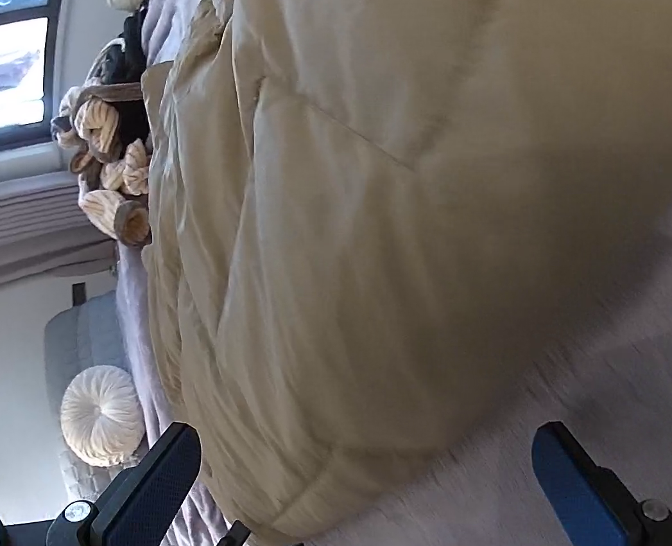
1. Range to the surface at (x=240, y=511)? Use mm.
Looks like 257 millimeters.
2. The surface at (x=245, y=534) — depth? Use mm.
276 millimeters, roughly.
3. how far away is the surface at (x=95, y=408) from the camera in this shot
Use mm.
Estimated at 1132 millimeters.
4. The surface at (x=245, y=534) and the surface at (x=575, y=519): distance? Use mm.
Just about 297 millimeters.
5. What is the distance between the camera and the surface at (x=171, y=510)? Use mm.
Somewhere near 83 millimeters.
